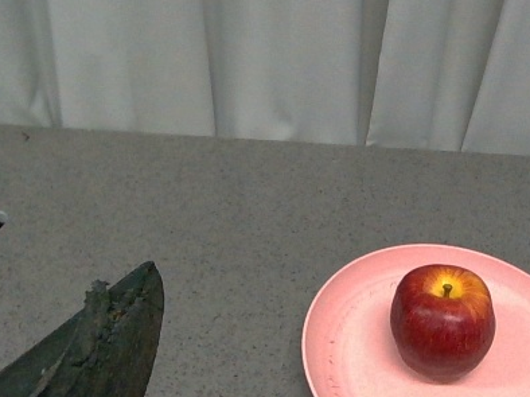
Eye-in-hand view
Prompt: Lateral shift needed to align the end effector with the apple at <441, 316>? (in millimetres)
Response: 65 right

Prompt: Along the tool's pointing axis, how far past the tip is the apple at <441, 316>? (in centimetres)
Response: 19.1

